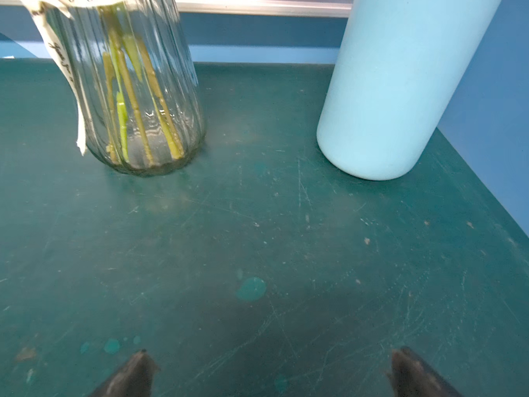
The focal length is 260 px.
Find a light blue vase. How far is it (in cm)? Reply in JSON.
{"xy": [410, 41], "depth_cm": 17.3}
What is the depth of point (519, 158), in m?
0.254
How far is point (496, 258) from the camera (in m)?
0.215
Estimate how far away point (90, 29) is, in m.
0.155
